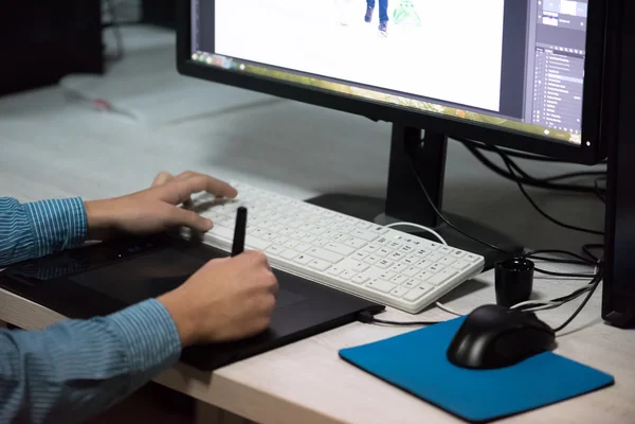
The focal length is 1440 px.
range to the black mouse = 148 cm
closer one (the white keyboard, the shirt cuff at (x=148, y=339)) = the shirt cuff
viewer distance to the monitor stand = 187 cm
the spot at (x=90, y=190) distance to camera = 198 cm
